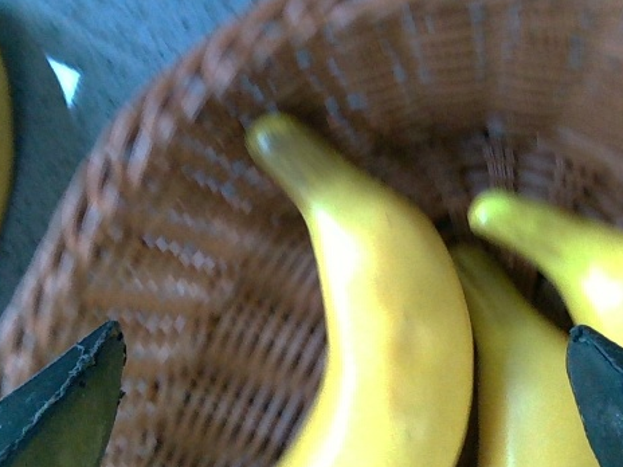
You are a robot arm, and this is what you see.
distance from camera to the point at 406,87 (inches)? 5.9 in
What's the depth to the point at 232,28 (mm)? 133 mm
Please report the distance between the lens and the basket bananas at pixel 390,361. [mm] 131 mm
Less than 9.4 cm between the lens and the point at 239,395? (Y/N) N
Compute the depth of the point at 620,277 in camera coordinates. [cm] 13.5 cm
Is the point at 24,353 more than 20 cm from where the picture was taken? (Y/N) N
